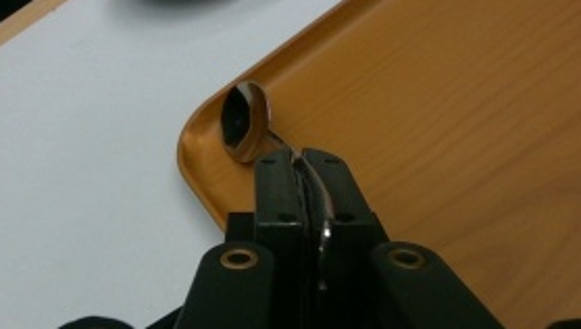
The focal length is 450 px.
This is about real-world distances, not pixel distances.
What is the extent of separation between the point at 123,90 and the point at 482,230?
21.9cm

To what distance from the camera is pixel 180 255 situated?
0.197m

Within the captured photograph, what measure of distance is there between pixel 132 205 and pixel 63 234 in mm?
41

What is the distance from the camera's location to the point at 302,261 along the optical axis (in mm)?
84

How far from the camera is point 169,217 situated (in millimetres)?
211

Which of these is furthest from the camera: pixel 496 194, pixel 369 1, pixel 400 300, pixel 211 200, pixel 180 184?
pixel 369 1

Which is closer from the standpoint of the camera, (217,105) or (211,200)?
(211,200)

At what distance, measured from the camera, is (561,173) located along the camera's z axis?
0.565 ft

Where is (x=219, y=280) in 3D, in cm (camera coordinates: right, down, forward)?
(-1.1, 1.8, 6.9)

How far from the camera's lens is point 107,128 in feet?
0.863

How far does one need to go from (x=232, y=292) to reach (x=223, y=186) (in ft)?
0.477

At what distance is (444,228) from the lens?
0.564 ft

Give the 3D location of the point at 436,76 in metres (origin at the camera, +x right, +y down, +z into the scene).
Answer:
(0.066, -0.040, 0.214)

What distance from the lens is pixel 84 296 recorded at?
19.8 cm

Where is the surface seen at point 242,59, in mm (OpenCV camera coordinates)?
(-29, -61, 264)

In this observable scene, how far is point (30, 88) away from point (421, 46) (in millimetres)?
267

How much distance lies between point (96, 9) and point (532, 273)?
13.60 inches

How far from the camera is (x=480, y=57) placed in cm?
21.3

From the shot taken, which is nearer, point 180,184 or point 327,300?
point 327,300

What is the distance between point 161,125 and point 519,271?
18.6 cm

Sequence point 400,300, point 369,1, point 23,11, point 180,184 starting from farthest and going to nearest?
point 23,11, point 369,1, point 180,184, point 400,300

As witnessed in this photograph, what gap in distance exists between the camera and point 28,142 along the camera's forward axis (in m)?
0.277
